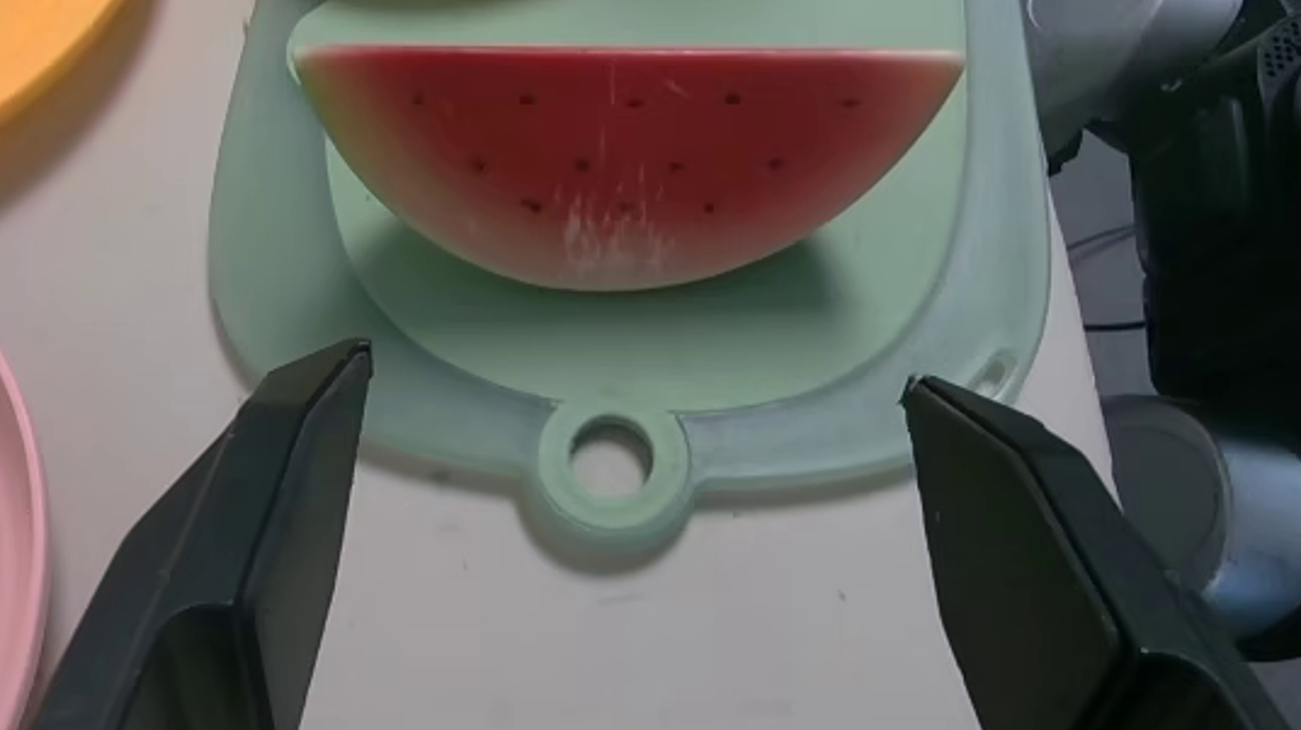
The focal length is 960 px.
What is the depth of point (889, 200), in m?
0.253
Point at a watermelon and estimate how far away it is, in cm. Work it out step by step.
Position in the image: (566, 168)
Opposite edges: (349, 166), (883, 172)
Span in the image = sqrt((883 - 349)^2 + (172 - 166)^2) = 534 px
Actual span ≈ 11.1 cm
Distance = focal length * actual span / span in the image = 960 * 11.1 / 534 = 20.0 cm
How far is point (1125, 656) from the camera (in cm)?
7.7
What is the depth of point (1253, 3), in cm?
48.1
